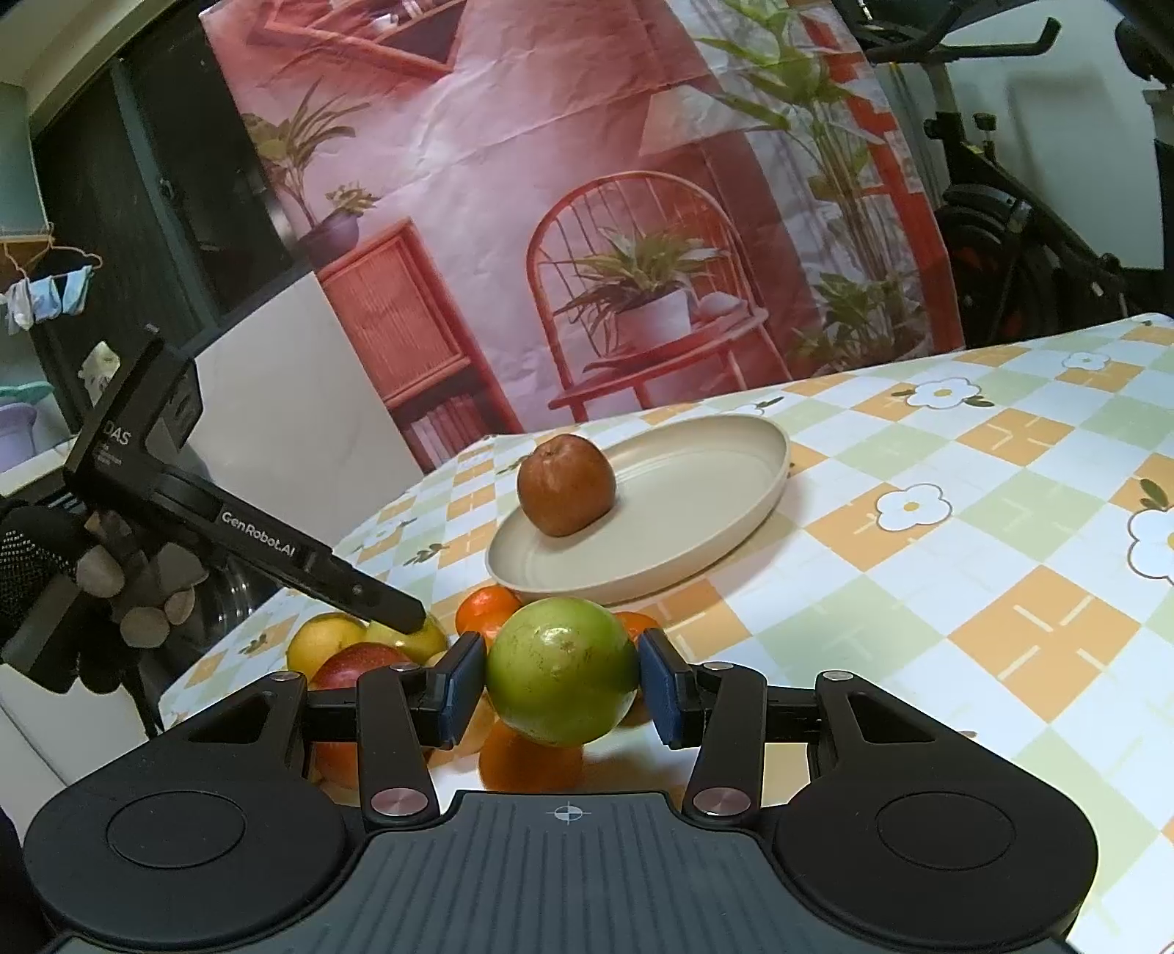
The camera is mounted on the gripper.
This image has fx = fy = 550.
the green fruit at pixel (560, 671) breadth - 0.038 m
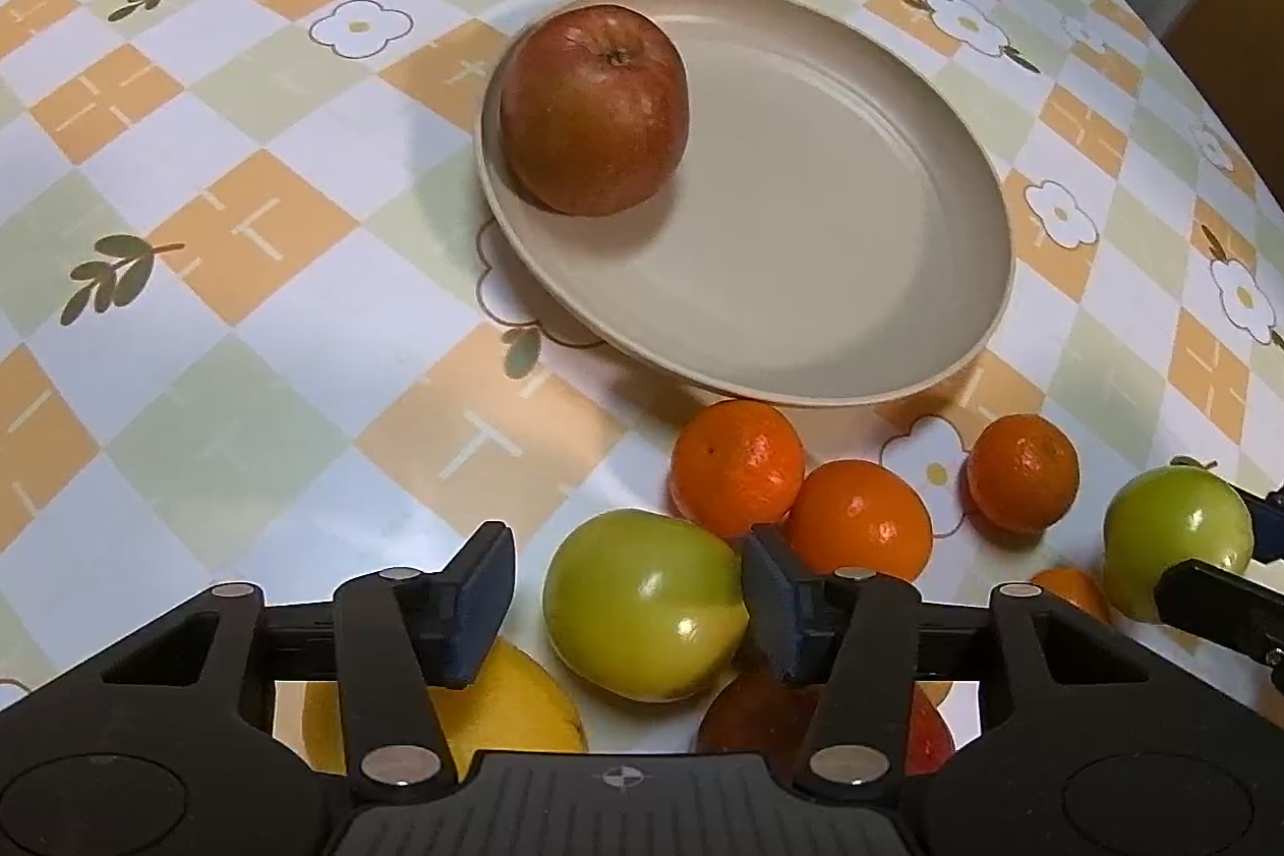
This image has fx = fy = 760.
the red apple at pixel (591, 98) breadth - 0.056 m
